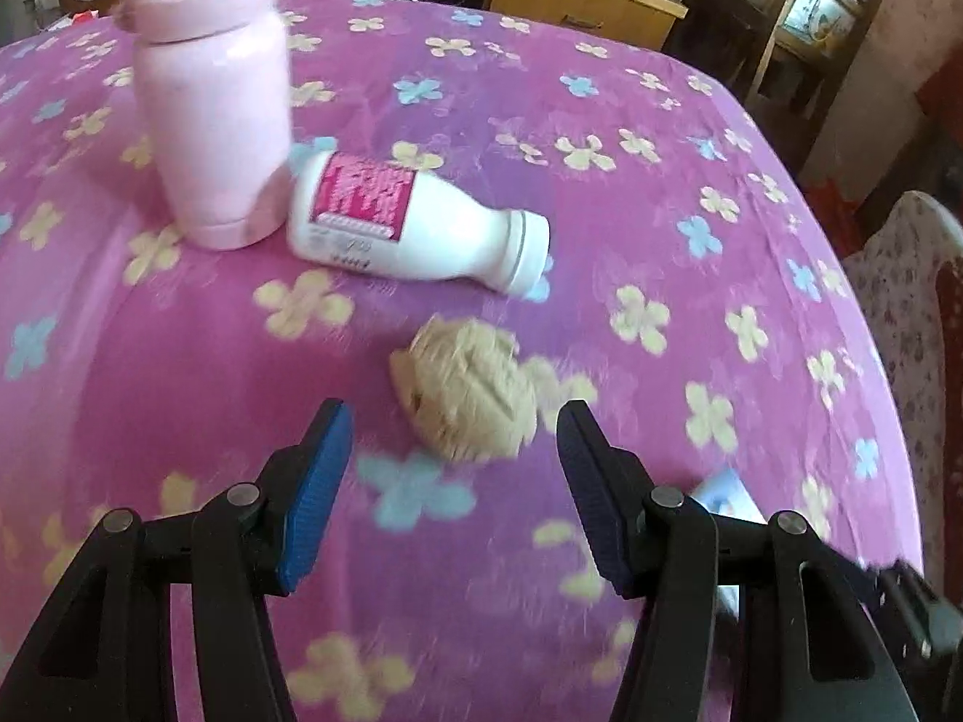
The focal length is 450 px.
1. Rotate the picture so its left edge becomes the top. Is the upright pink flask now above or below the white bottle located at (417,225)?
Above.
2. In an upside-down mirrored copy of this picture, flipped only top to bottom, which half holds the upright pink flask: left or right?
Left.
